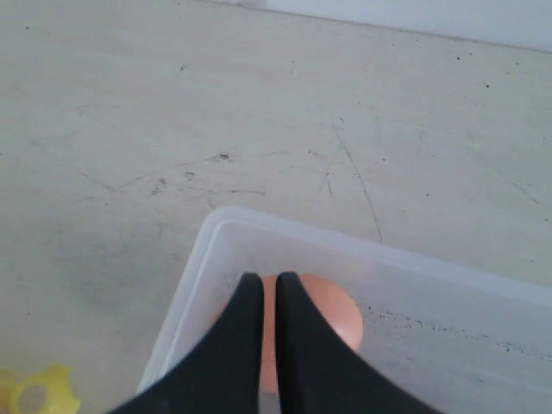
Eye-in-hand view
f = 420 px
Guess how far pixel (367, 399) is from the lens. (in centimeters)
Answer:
6.5 centimeters from the camera.
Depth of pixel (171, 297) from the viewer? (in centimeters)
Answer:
Pixel (171, 297) sits about 20.2 centimeters away.
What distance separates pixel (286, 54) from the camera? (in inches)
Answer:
It's about 10.8 inches away.
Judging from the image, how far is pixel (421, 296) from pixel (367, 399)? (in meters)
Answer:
About 0.144 meters, straight-line.
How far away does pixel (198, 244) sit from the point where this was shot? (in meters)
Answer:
About 0.215 meters from the camera.
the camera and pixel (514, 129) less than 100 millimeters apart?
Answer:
Nope.
